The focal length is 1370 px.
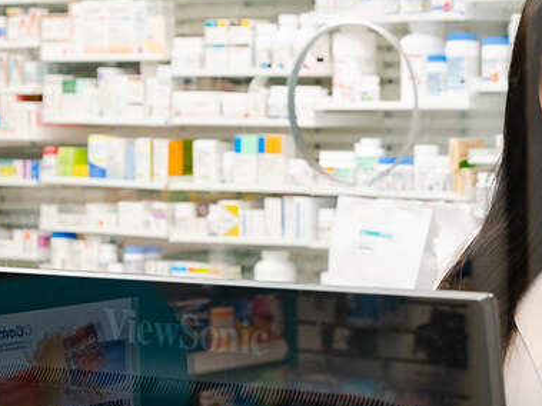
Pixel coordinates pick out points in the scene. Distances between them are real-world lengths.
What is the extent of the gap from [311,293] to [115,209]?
1.32 meters

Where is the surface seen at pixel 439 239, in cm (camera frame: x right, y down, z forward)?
(18, 4, 147)

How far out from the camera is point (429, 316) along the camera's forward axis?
1.03m

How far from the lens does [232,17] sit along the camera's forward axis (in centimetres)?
273

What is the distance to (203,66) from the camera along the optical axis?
290cm

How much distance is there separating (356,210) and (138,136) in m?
1.62

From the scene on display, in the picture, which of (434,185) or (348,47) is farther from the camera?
(348,47)

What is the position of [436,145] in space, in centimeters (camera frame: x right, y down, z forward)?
(20, -7, 166)

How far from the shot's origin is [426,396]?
1.04 m

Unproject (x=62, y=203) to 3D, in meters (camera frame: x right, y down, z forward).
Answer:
(-0.38, 0.00, 2.51)

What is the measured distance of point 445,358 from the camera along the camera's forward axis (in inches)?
40.5

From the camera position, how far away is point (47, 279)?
4.18 ft

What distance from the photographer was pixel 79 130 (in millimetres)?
3269

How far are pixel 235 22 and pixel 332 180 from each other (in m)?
1.06

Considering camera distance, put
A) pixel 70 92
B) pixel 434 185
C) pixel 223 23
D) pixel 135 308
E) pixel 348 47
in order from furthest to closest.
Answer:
pixel 70 92, pixel 223 23, pixel 348 47, pixel 434 185, pixel 135 308

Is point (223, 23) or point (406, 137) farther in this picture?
point (223, 23)

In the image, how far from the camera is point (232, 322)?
1.14 meters

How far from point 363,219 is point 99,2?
2.84 metres

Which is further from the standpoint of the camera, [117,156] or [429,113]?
[117,156]

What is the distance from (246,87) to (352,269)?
3.42 feet

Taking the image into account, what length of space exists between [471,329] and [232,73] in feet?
5.26

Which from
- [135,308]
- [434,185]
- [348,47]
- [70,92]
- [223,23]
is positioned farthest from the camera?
[70,92]

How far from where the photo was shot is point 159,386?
3.85ft
